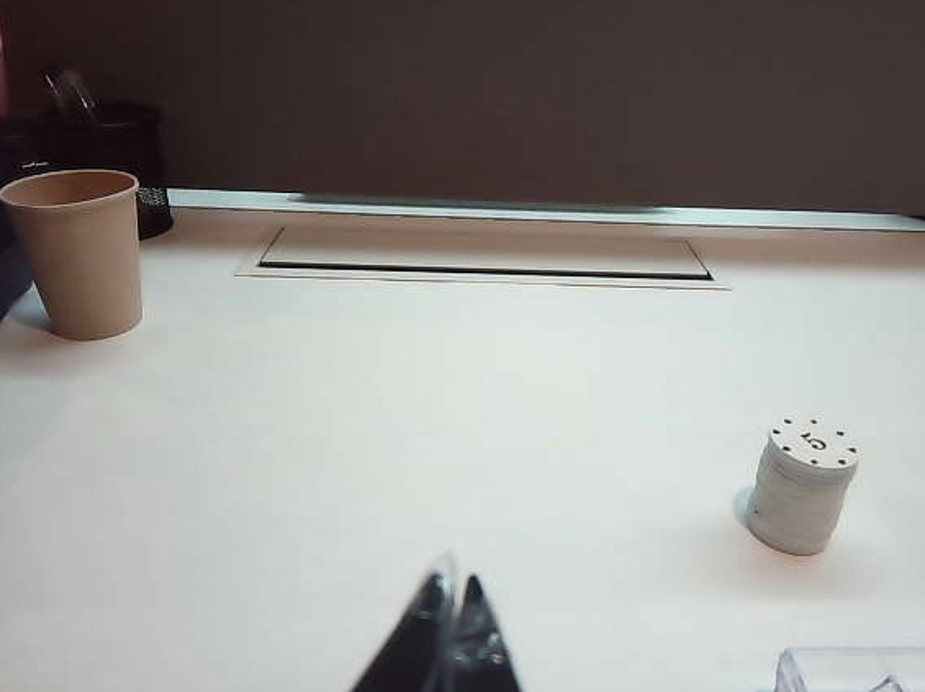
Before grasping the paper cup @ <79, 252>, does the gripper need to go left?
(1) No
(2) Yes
2
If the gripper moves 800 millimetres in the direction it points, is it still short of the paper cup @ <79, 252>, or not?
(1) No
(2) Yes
1
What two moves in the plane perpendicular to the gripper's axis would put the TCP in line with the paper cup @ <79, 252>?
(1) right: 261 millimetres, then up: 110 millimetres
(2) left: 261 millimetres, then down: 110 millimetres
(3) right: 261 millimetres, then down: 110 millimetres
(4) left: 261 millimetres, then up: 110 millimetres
2
